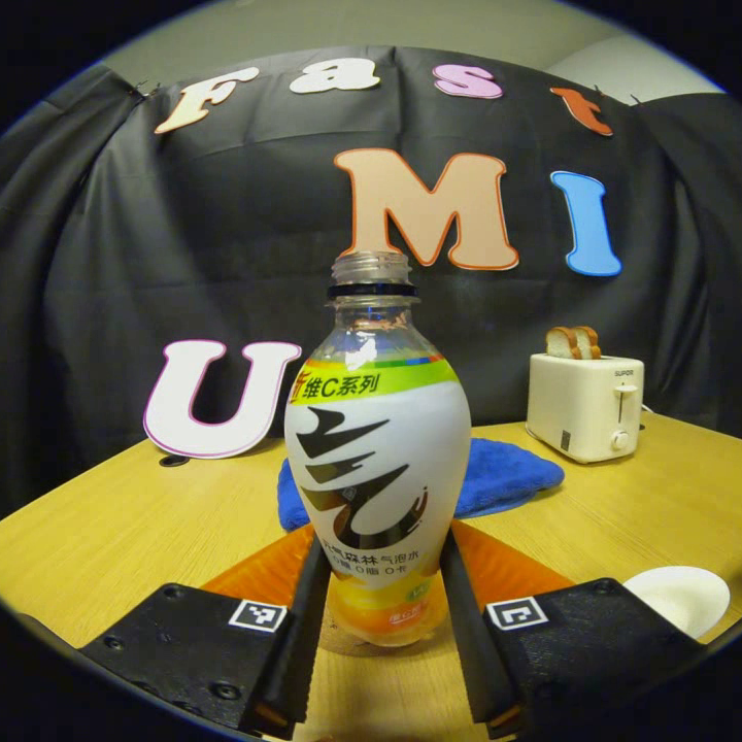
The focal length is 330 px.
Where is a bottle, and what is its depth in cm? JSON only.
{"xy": [379, 431], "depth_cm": 7.8}
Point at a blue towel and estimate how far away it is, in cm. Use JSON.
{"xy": [507, 472], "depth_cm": 32.2}
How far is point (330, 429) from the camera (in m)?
0.080
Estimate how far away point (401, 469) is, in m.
0.080
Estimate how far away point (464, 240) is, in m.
0.599
